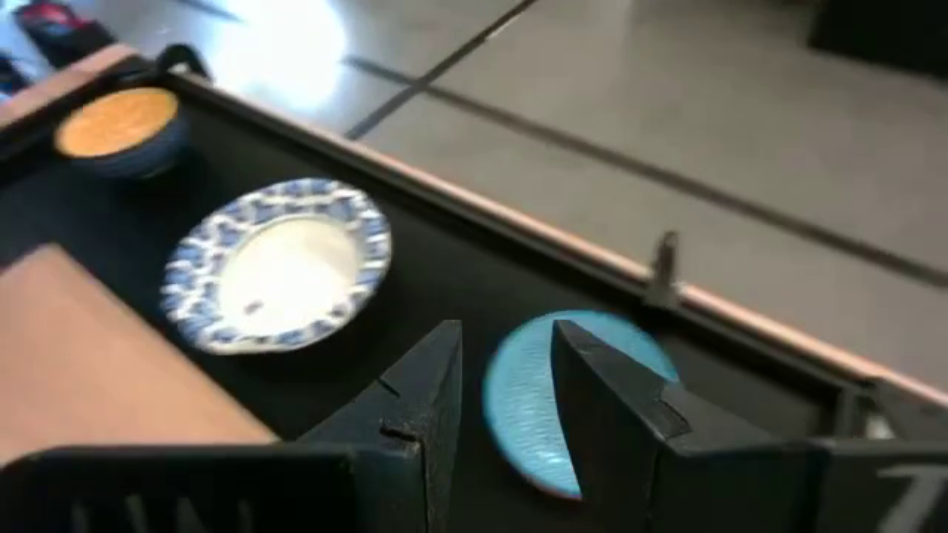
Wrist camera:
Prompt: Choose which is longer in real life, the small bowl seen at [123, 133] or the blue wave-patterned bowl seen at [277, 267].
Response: the blue wave-patterned bowl

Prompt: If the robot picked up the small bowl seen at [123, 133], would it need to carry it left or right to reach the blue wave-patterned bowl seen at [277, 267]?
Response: right

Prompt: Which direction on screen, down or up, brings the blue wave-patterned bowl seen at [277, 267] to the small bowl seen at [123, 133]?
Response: up

